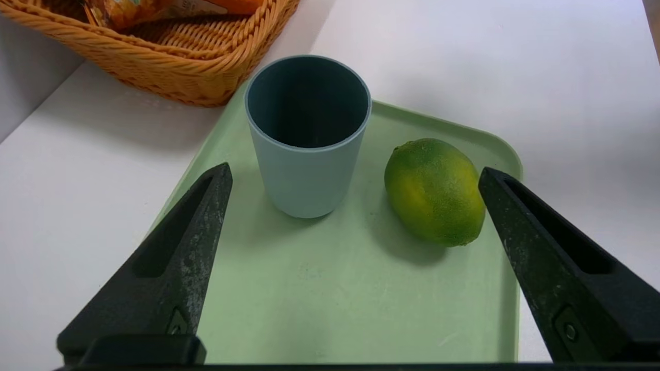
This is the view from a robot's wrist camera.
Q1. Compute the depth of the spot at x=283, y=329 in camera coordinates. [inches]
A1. 8.9 inches

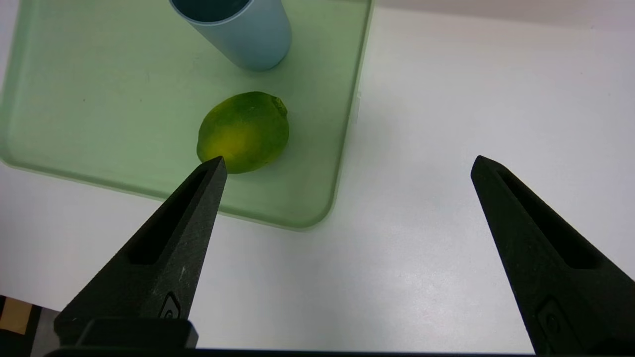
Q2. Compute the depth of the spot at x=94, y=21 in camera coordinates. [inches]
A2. 13.8 inches

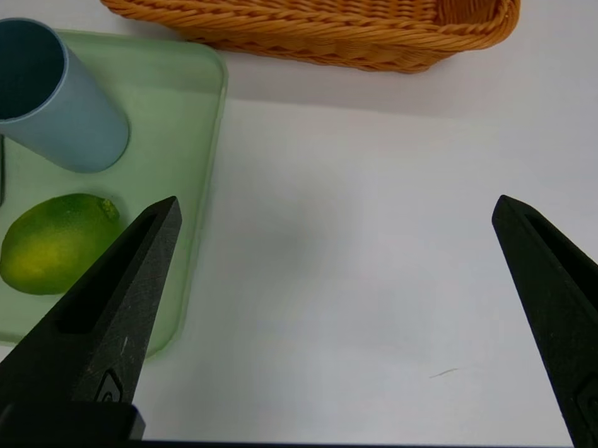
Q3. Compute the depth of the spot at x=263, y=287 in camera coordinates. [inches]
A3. 12.6 inches

